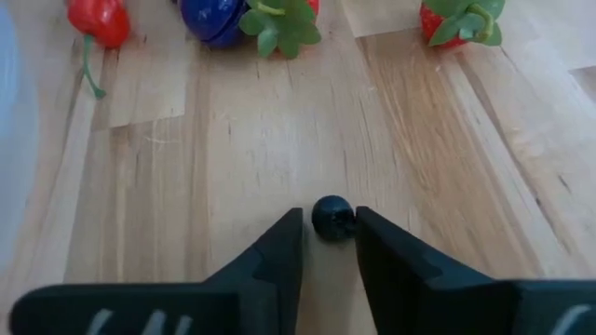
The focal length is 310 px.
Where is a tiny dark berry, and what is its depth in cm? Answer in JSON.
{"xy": [331, 219], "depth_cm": 10.4}
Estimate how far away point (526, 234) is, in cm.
10.6
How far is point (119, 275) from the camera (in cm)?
10.7
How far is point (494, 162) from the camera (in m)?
0.12
